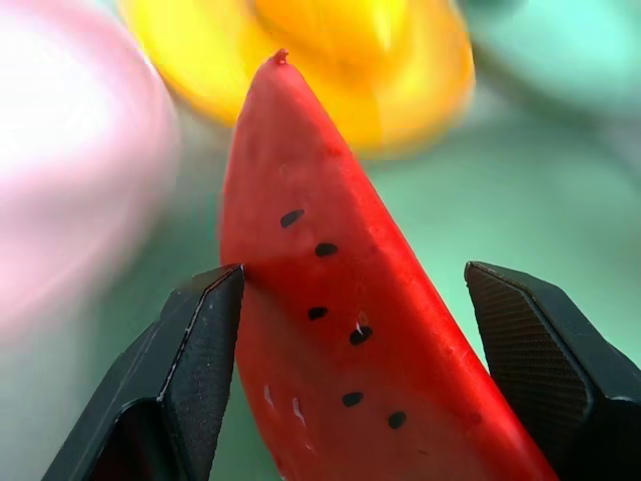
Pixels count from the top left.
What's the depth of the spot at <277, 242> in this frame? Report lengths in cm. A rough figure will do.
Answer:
About 10 centimeters.
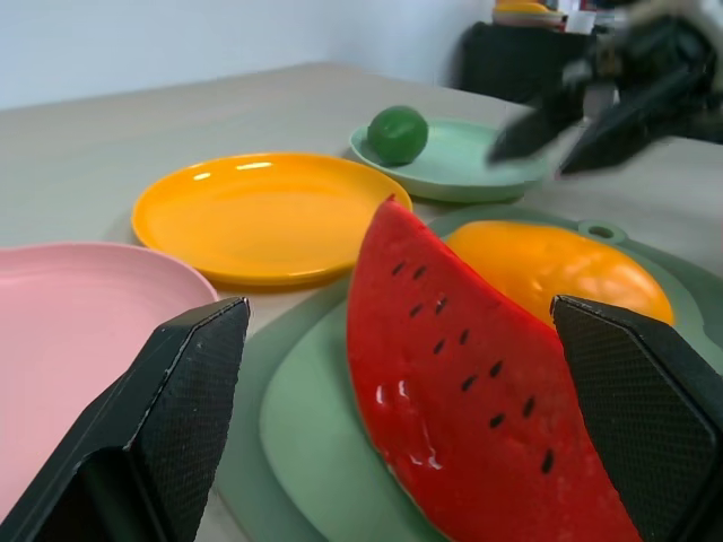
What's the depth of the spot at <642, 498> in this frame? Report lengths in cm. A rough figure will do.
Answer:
About 7 centimeters.
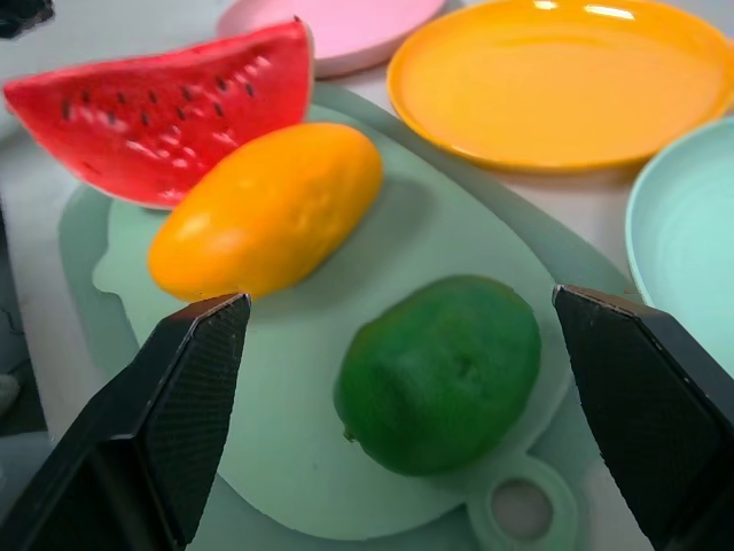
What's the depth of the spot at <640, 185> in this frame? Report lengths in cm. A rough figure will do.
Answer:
About 19 centimeters.
